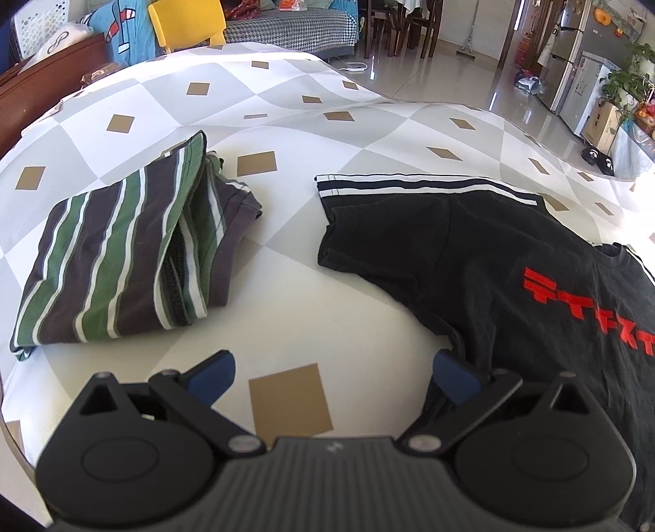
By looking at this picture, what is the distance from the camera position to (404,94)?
1418 mm

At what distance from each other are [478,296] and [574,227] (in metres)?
0.24

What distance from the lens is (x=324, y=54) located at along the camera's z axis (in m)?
1.42

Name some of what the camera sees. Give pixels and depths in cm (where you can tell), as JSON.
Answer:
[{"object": "yellow chair", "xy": [184, 20]}, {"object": "folded green-and-brown striped garment", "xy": [122, 254], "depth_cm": 19.8}, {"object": "checked white-and-grey tablecloth", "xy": [286, 295], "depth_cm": 21.1}, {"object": "black T-shirt", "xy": [483, 262], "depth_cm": 23.2}]

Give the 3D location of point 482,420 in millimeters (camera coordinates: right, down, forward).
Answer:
(40, 37, 69)

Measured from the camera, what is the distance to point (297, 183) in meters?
0.29

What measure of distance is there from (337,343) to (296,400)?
46 millimetres

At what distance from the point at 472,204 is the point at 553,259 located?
0.10m

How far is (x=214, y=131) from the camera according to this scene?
38.8cm

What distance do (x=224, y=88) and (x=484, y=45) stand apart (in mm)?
4622

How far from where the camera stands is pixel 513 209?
0.27 m

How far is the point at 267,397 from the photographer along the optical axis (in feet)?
0.54

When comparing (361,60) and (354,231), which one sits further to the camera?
(361,60)

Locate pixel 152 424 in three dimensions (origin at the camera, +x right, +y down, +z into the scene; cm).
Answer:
(-4.6, 3.6, 6.1)

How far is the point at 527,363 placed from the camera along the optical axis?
17.9cm

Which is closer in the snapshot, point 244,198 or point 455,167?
point 244,198

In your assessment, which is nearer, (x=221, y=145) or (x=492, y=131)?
(x=221, y=145)

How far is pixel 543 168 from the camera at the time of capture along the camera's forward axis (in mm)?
467
